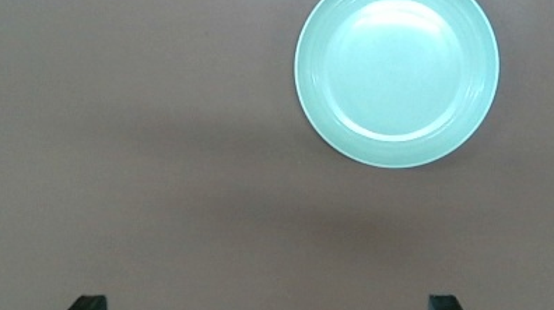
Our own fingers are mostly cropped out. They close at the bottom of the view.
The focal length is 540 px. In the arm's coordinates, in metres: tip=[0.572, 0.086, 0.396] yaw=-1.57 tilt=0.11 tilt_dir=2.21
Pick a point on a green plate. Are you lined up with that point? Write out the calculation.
Green plate: pixel (399, 70)
Spot straight below the gripper: (329, 102)
Offset right in the image ≈ 0.071 m
Offset up in the image ≈ 0.031 m
Image right, in the arm's axes = (cos(yaw), sin(yaw)) = (cos(-1.57), sin(-1.57)) = (0.001, -1.000)
Image up, in the arm's axes = (-sin(yaw), cos(yaw)) = (1.000, 0.001)
Move = offset right × image right + offset up × image up = 0.071 × (0.001, -1.000) + 0.031 × (1.000, 0.001) = (0.031, -0.071) m
Goal = tip + move = (0.572, 0.086) + (0.031, -0.071) = (0.603, 0.015) m
Length of the move = √(0.031² + (-0.071)²) = 0.077 m
Lined up (within 0.02 m)? 0.077 ≥ 0.02, so no
